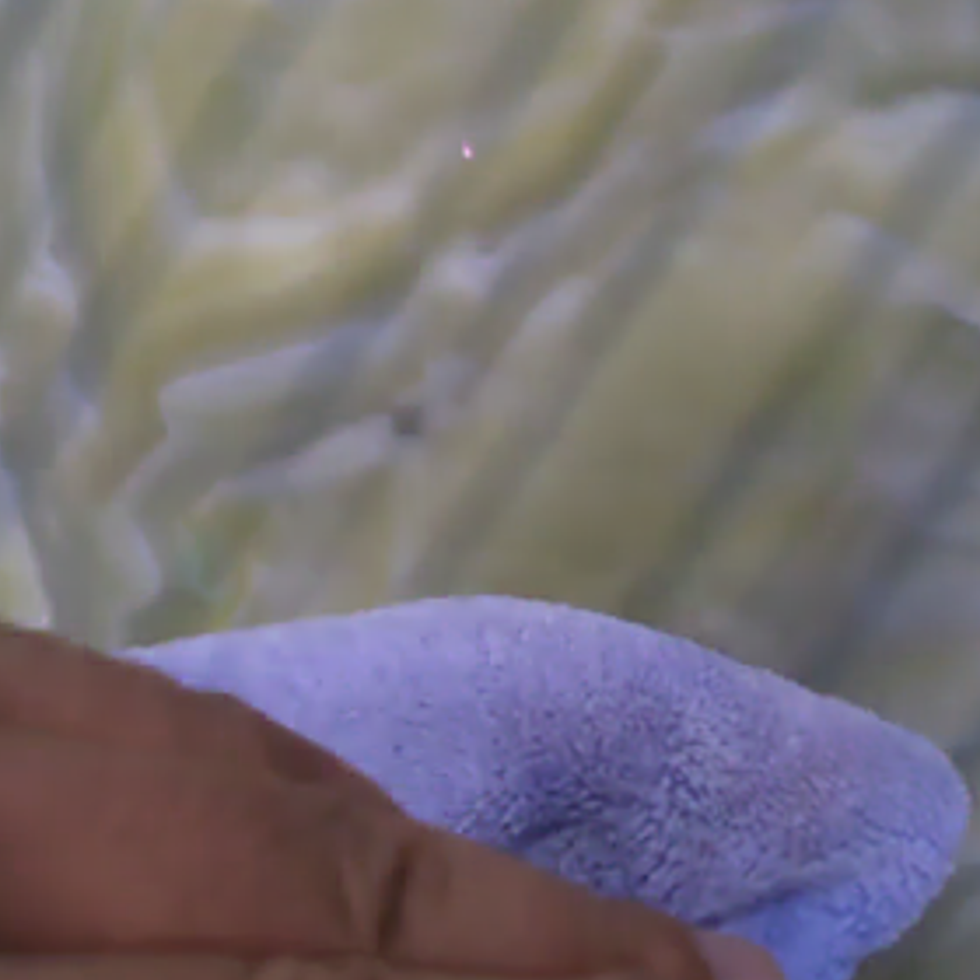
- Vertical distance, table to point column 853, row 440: 0 in
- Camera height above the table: 12 in
